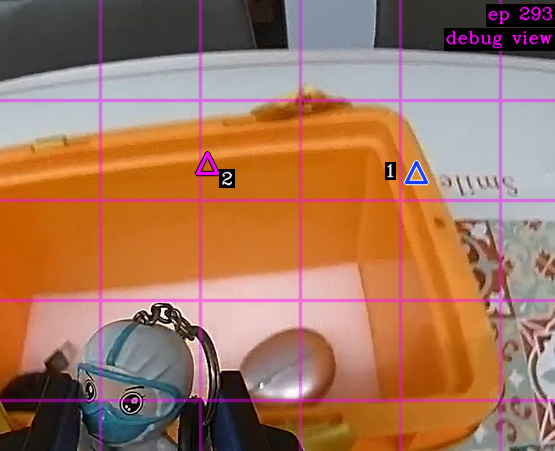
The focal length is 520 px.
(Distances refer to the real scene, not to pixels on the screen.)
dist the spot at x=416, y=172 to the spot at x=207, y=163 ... 12.1 cm.
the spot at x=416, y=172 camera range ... 26.9 cm.
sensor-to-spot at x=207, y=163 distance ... 30.7 cm.
